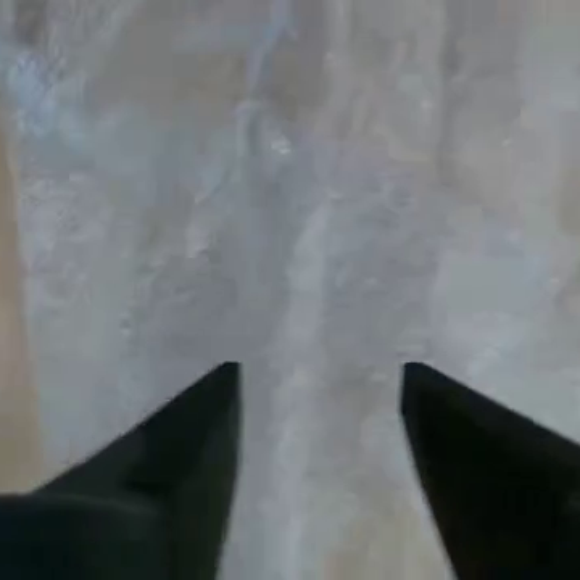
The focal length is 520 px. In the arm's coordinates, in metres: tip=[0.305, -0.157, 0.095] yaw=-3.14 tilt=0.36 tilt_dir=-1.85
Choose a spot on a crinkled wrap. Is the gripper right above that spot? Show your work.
Crinkled wrap: pixel (323, 210)
Going straight down, the gripper lands at: (279, 342)
Error right in the image ≈ 0.017 m
Error up in the image ≈ 0.054 m
Image right, in the arm's axes = (cos(yaw), sin(yaw)) = (cos(-3.14), sin(-3.14)) = (-1.000, -0.002)
Image up, in the arm's axes = (-sin(yaw), cos(yaw)) = (0.002, -1.000)
Move = error right * image right + error up * image up = 0.017 * (-1.000, -0.002) + 0.054 * (0.002, -1.000) = (-0.017, -0.054) m
Target = tip + move = (0.305, -0.157) + (-0.017, -0.054) = (0.288, -0.211) m
Length of the move = sqrt((-0.017)^2 + (-0.054)^2) = 0.057 m
Lined up (within 0.02 m)? 0.057 >= 0.02, so no
